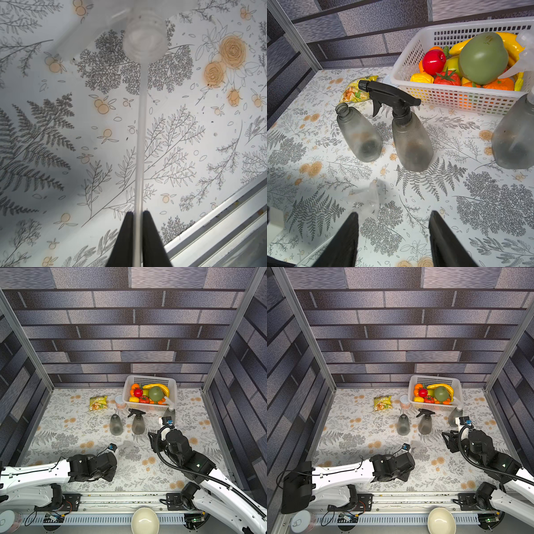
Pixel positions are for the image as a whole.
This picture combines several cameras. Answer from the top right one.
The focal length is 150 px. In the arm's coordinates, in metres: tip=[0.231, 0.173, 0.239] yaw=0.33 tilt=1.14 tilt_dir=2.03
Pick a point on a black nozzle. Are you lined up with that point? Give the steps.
Black nozzle: pixel (390, 96)
Spot straight below the gripper: (428, 245)
Offset right in the picture ≈ -0.012 m
Offset up in the picture ≈ 0.153 m
Picture right, in the arm's axes = (cos(yaw), sin(yaw)) = (cos(0.33), sin(0.33)) = (0.946, 0.324)
Picture up, in the arm's axes = (-sin(yaw), cos(yaw)) = (-0.324, 0.946)
Move = offset right × picture right + offset up × picture up = -0.012 × (0.946, 0.324) + 0.153 × (-0.324, 0.946) = (-0.061, 0.141) m
New position = tip + move = (0.231, 0.173) + (-0.061, 0.141) = (0.170, 0.314) m
Distance to move = √((-0.061)² + 0.141²) = 0.154 m
Lined up (within 0.02 m)? 0.154 ≥ 0.02, so no
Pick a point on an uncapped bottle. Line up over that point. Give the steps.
Uncapped bottle: pixel (358, 134)
Spot straight below the gripper: (428, 245)
Offset right in the picture ≈ -0.115 m
Offset up in the picture ≈ 0.183 m
Picture right, in the arm's axes = (cos(yaw), sin(yaw)) = (cos(0.33), sin(0.33)) = (0.946, 0.324)
Picture up, in the arm's axes = (-sin(yaw), cos(yaw)) = (-0.324, 0.946)
Move = offset right × picture right + offset up × picture up = -0.115 × (0.946, 0.324) + 0.183 × (-0.324, 0.946) = (-0.168, 0.136) m
New position = tip + move = (0.231, 0.173) + (-0.168, 0.136) = (0.063, 0.309) m
Distance to move = √((-0.168)² + 0.136²) = 0.216 m
Already lined up (within 0.02 m)? 0.216 ≥ 0.02, so no
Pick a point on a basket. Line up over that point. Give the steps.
Basket: pixel (465, 102)
Spot straight below the gripper: (428, 245)
Offset right in the picture ≈ 0.129 m
Offset up in the picture ≈ 0.258 m
Picture right, in the arm's axes = (cos(yaw), sin(yaw)) = (cos(0.33), sin(0.33)) = (0.946, 0.324)
Picture up, in the arm's axes = (-sin(yaw), cos(yaw)) = (-0.324, 0.946)
Move = offset right × picture right + offset up × picture up = 0.129 × (0.946, 0.324) + 0.258 × (-0.324, 0.946) = (0.038, 0.286) m
New position = tip + move = (0.231, 0.173) + (0.038, 0.286) = (0.269, 0.459) m
Distance to move = √(0.038² + 0.286²) = 0.289 m
Already lined up (within 0.02 m)? 0.289 ≥ 0.02, so no
